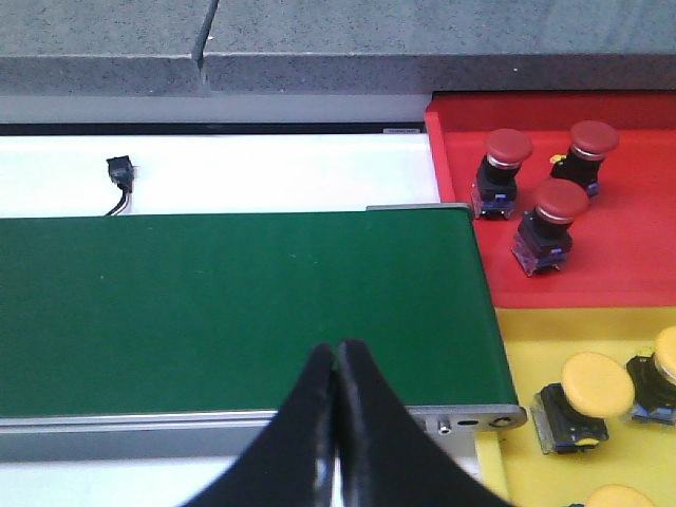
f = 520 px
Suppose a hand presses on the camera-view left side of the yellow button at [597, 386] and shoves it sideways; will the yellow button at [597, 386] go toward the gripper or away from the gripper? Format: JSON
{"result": "away from the gripper"}
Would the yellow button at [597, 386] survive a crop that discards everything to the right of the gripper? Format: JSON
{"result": "no"}
